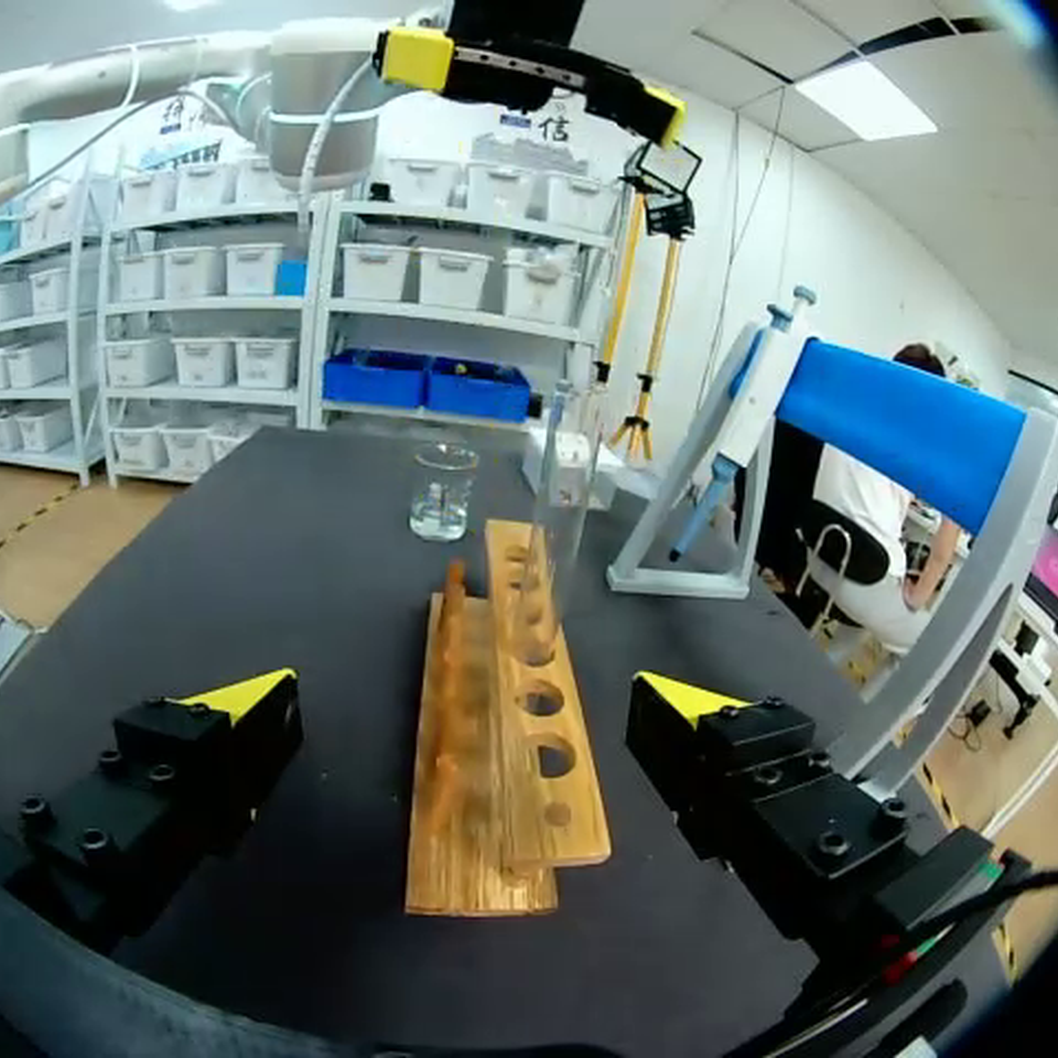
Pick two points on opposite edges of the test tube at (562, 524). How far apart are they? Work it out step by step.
Physical span: about 2.1 cm
Edges: (531, 518), (583, 529)
Span in pixels = sqrt((583 - 531)^2 + (529 - 518)^2) = 53 px
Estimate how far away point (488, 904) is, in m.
0.149
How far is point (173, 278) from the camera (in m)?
1.585
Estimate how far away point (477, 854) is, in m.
0.173
